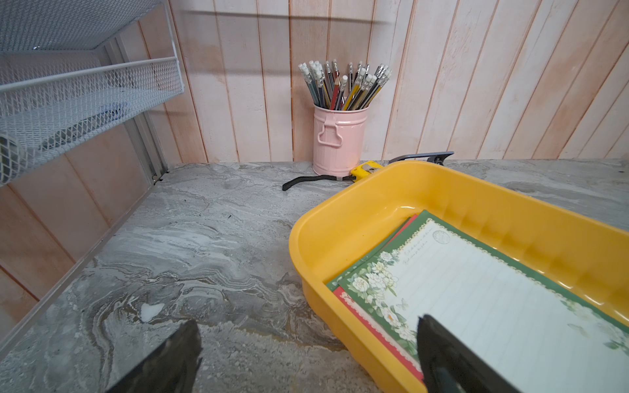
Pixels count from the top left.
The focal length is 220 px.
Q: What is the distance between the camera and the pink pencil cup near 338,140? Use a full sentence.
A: The range from the camera to the pink pencil cup near 338,140 is 35.6 cm.
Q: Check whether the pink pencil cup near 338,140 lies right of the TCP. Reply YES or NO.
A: YES
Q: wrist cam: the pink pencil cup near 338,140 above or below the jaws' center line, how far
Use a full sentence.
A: From the hand camera's perspective, the pink pencil cup near 338,140 is offset from the gripper centerline by 1.0 cm up.
